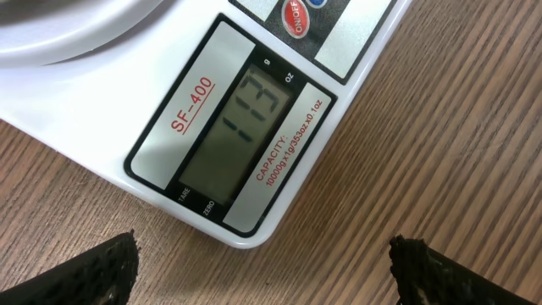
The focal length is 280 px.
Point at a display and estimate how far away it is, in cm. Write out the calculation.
Pixel: (255, 106)
Opposite edges: (202, 193), (271, 78)
Size in the image = √((271 - 202)² + (193 - 78)²) = 134 px
Physical size ≈ 5.1 cm
Depth = focal length × physical size / size in the image = 280 × 5.1 / 134 = 10.7 cm
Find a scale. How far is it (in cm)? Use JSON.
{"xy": [195, 111], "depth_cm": 10.1}
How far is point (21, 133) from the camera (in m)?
0.12
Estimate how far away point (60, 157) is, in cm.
11.7
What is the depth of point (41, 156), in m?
0.12
